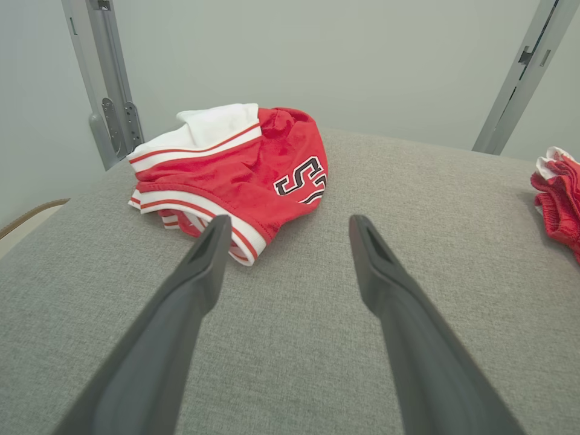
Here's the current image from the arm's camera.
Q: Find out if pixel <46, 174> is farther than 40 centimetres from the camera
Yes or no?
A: yes
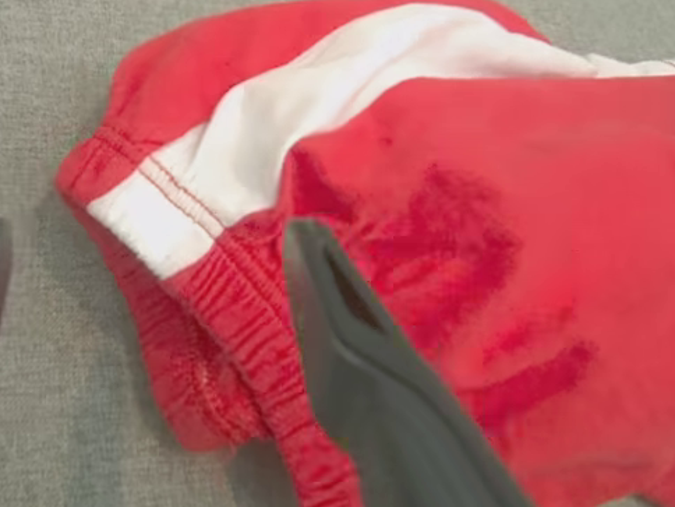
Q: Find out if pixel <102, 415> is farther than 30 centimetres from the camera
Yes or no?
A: no
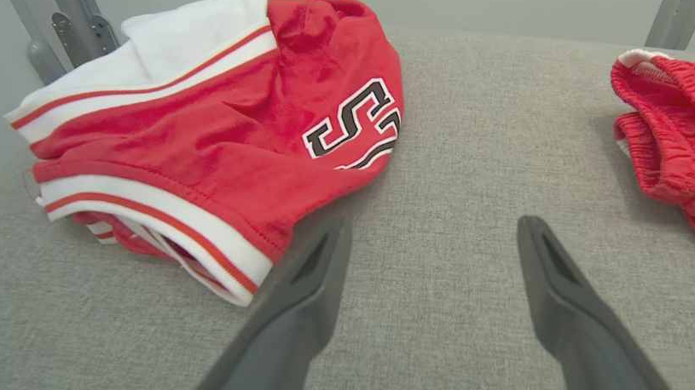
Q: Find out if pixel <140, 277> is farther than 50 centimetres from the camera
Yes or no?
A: no
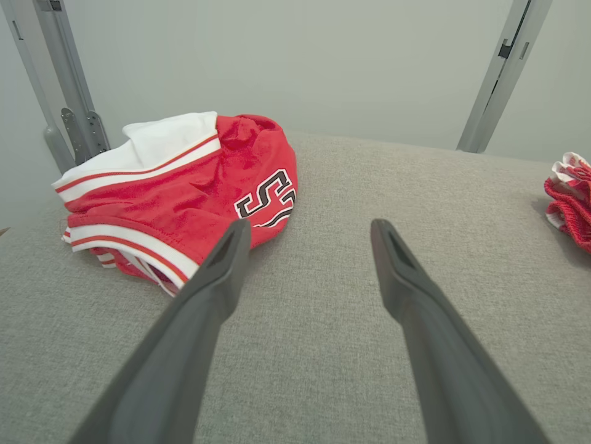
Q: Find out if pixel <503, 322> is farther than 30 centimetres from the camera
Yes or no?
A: no
